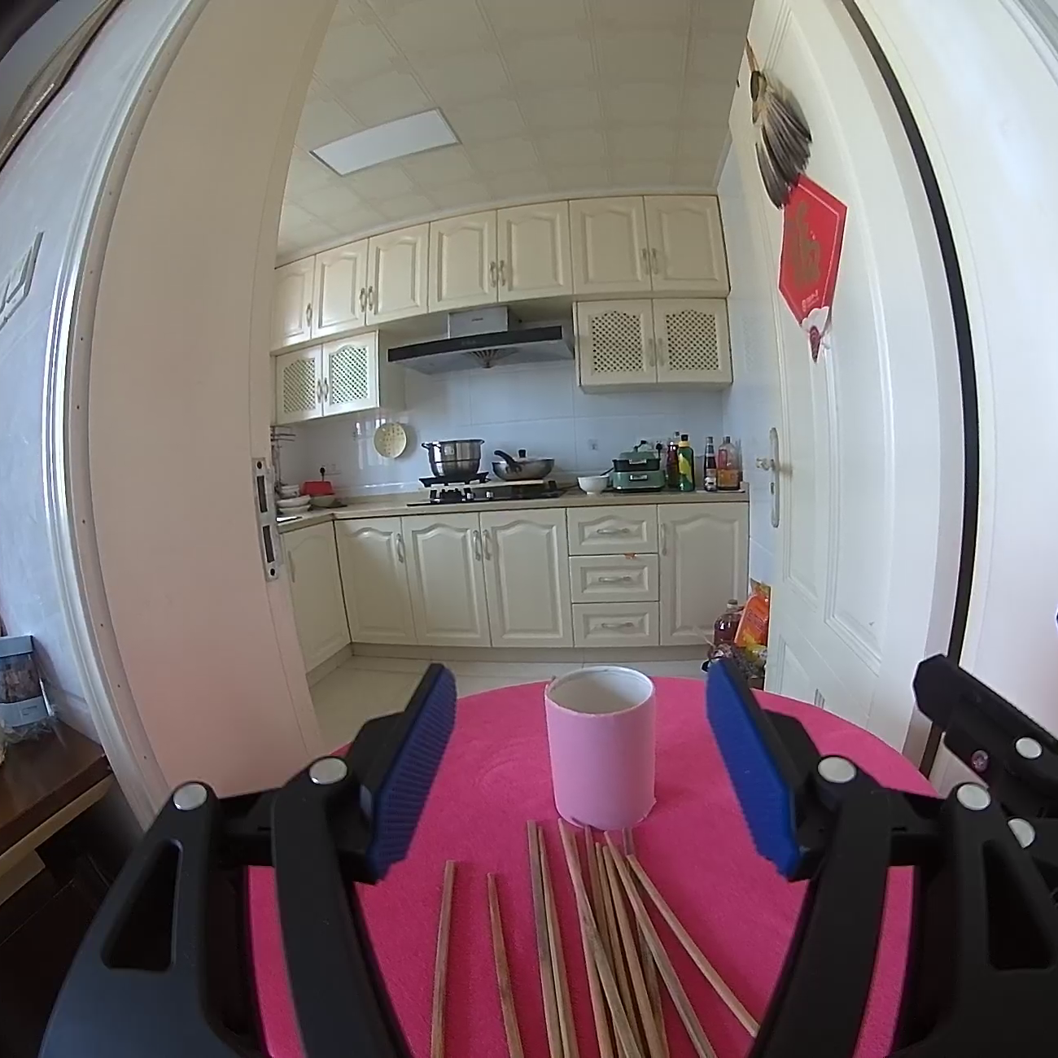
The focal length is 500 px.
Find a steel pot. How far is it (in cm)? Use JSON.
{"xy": [453, 461], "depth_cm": 248.6}
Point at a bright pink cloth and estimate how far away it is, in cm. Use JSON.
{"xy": [729, 898], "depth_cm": 25.3}
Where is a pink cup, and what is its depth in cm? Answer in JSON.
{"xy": [621, 721], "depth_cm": 32.1}
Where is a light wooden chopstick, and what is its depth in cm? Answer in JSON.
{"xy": [666, 912], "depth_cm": 24.1}
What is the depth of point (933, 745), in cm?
48.8
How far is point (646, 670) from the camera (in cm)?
220.9
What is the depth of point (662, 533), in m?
2.199
